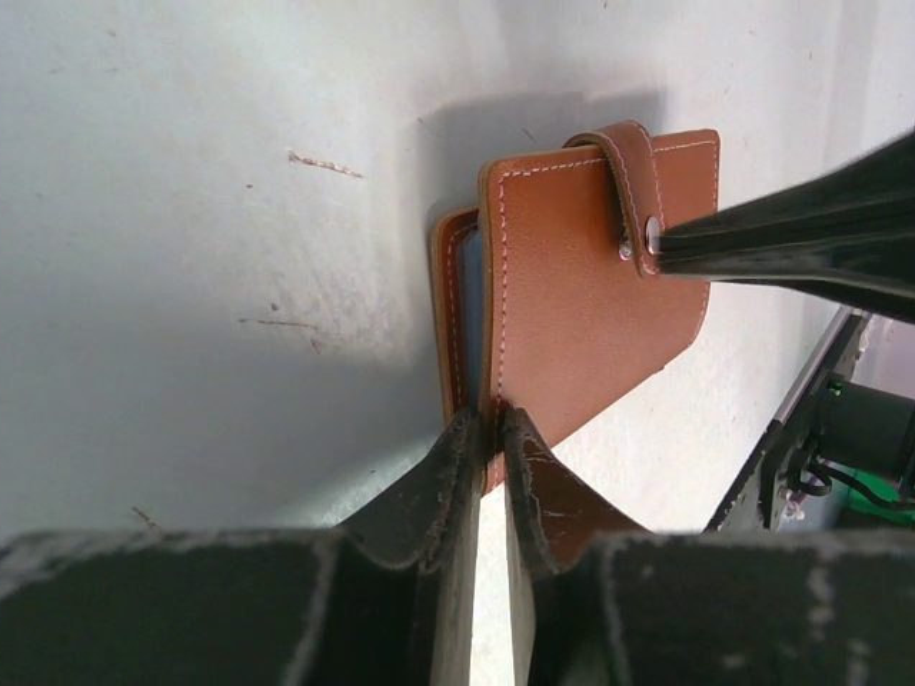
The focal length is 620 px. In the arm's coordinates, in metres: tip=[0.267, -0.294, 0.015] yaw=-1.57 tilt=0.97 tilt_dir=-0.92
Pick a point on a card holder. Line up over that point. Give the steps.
Card holder: at (562, 320)
Where the gripper would land: (464, 408)
Error right in the picture ≈ 0.019 m
Error up in the picture ≈ 0.022 m
Picture right, in the arm's axes = (cos(yaw), sin(yaw)) = (cos(-1.57), sin(-1.57)) = (0.001, -1.000)
Picture up, in the arm's axes = (-sin(yaw), cos(yaw)) = (1.000, 0.001)
Move = error right × picture right + error up × picture up = 0.019 × (0.001, -1.000) + 0.022 × (1.000, 0.001) = (0.022, -0.019) m
Goal = tip + move = (0.267, -0.294) + (0.022, -0.019) = (0.289, -0.313) m
Distance to move = √(0.022² + (-0.019)²) = 0.029 m
Already lined up (within 0.02 m)? 0.029 ≥ 0.02, so no
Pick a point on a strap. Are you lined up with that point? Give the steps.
Strap: at (625, 142)
Where the gripper would land: (464, 408)
Error right in the picture ≈ 0.037 m
Error up in the picture ≈ 0.063 m
Picture right, in the arm's axes = (cos(yaw), sin(yaw)) = (cos(-1.57), sin(-1.57)) = (0.001, -1.000)
Picture up, in the arm's axes = (-sin(yaw), cos(yaw)) = (1.000, 0.001)
Move = error right × picture right + error up × picture up = 0.037 × (0.001, -1.000) + 0.063 × (1.000, 0.001) = (0.063, -0.037) m
Goal = tip + move = (0.267, -0.294) + (0.063, -0.037) = (0.330, -0.331) m
Distance to move = √(0.063² + (-0.037)²) = 0.073 m
Lined up (within 0.02 m)? 0.073 ≥ 0.02, so no
